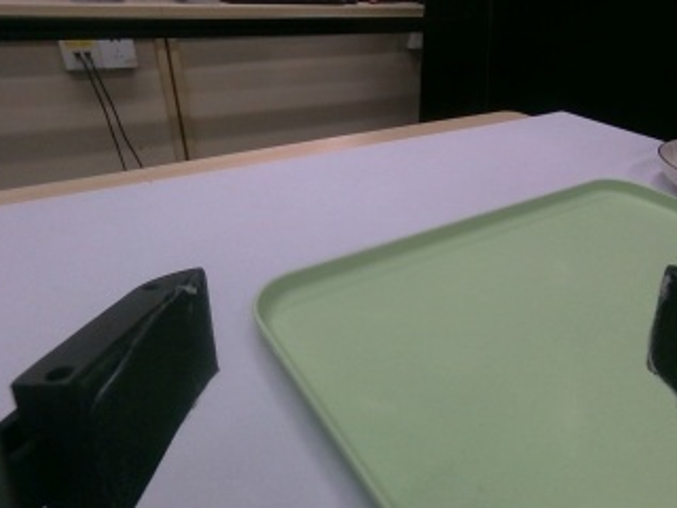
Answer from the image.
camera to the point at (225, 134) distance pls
The estimated depth of the point at (225, 134) from the camera is 62.4 in.
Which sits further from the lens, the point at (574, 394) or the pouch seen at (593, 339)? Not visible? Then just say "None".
None
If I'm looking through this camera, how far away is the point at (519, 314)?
The distance from the camera to the point at (519, 314) is 10.4 in.
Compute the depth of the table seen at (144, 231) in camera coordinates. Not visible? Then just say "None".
Looking through the camera, the table seen at (144, 231) is about 14.3 in away.
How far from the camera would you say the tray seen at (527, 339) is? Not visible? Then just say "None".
In this image, the depth of the tray seen at (527, 339) is roughly 9.7 in.
